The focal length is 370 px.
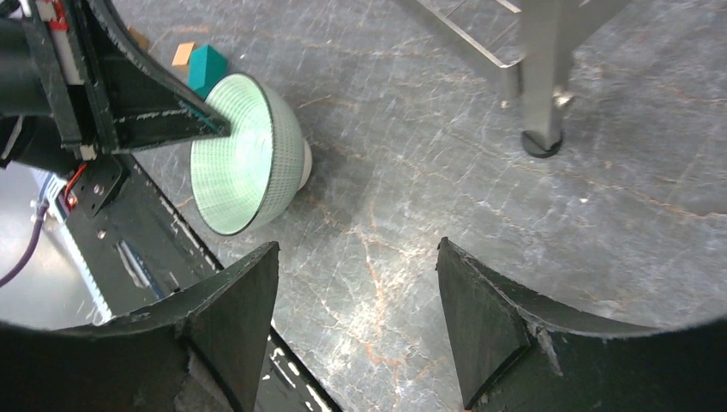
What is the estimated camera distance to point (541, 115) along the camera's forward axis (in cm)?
18.7

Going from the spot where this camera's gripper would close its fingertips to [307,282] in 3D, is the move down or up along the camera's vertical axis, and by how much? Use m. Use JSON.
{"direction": "down", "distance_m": 0.039}

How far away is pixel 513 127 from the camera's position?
23.7 cm

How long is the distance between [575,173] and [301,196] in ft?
0.631

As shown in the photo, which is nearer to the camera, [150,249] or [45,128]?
[150,249]

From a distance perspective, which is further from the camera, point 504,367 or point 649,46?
point 649,46

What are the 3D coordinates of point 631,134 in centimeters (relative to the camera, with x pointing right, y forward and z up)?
(15.2, 20.7, 4.1)

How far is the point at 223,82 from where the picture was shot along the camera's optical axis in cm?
26.4

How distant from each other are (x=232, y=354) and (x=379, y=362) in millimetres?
161

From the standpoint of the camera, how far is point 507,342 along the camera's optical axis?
0.077 metres

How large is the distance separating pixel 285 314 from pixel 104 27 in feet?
0.712

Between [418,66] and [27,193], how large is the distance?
554 mm

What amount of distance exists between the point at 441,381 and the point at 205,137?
0.783 feet

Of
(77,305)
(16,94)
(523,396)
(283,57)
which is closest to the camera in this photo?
(523,396)

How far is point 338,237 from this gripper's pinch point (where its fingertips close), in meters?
0.125

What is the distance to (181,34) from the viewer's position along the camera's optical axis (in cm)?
44.0

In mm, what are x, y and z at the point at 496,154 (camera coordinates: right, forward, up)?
(87, 238, 34)

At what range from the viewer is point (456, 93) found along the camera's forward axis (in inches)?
10.27

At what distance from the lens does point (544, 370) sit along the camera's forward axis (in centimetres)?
6.2

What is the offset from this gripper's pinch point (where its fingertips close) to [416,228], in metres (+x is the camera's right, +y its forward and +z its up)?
(0.038, 0.099, 0.002)

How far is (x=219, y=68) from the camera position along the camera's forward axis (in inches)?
14.76

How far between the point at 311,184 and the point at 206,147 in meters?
0.089

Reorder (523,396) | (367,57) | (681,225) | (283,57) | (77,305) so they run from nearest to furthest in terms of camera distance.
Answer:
1. (523,396)
2. (681,225)
3. (367,57)
4. (283,57)
5. (77,305)

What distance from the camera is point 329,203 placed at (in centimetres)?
28.4

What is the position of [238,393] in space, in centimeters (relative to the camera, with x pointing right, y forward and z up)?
(-3.3, 9.9, -5.0)

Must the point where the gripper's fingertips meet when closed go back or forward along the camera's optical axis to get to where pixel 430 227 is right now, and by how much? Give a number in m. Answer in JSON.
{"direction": "forward", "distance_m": 0.095}
